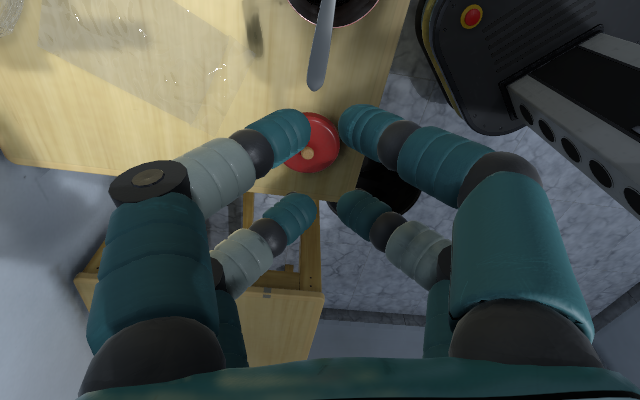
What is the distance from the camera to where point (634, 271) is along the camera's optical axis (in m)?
1.693

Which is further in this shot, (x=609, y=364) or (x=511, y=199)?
(x=609, y=364)

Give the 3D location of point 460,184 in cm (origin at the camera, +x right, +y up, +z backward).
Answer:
(3.5, 0.4, -7.8)

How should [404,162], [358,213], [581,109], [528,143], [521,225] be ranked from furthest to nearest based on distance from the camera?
[528,143]
[581,109]
[358,213]
[404,162]
[521,225]

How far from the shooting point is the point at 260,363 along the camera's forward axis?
0.756 metres

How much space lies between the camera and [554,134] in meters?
0.668

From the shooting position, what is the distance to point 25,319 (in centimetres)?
46.6

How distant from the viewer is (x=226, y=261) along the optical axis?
0.104 m

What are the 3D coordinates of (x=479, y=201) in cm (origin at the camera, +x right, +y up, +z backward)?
(3.3, 0.0, -6.5)

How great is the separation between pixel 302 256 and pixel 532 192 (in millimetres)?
627

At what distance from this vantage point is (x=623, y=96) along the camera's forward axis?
577 millimetres

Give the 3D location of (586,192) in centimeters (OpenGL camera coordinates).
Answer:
(113.1, 3.2, -134.7)

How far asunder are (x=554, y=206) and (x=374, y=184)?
2.807 feet

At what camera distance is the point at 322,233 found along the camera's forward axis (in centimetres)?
146.9

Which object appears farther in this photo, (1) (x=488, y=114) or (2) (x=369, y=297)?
(2) (x=369, y=297)

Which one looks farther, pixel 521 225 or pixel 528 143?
pixel 528 143

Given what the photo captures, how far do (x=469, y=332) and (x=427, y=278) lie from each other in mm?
58

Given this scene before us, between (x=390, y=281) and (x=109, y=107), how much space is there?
1.580 m

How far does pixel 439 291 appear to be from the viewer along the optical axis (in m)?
0.093

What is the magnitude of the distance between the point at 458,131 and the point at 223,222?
1031 mm

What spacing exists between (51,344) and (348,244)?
1.151m

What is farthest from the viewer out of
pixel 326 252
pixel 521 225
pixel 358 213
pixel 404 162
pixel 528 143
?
pixel 326 252

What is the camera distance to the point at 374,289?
1749 mm
